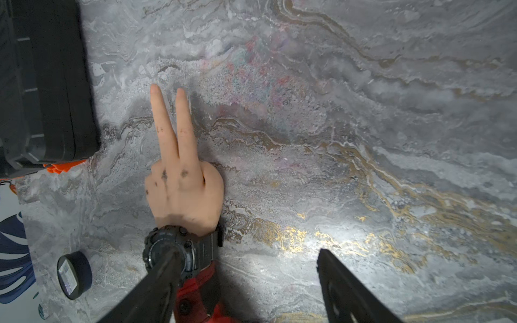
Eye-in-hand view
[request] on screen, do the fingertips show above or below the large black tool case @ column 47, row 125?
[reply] In the camera image, the fingertips are below the large black tool case @ column 47, row 125.
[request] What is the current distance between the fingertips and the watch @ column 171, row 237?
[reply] 12.2 centimetres from the fingertips.
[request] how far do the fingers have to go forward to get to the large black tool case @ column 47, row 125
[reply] Approx. 18.2 centimetres.
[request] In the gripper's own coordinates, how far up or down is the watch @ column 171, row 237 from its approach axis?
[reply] It's 6.1 centimetres down in the gripper's frame.
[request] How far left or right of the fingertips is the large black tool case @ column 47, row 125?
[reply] Approximately 28.9 centimetres left.
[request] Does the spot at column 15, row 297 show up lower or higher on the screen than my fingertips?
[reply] The spot at column 15, row 297 is lower in the camera image.
